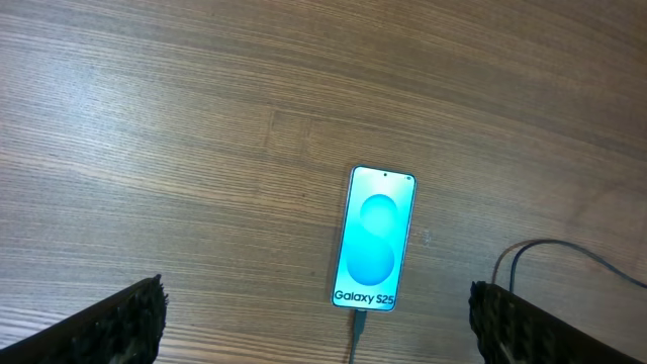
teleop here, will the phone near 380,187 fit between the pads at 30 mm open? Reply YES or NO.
NO
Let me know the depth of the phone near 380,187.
34 cm
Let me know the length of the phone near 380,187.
14 cm
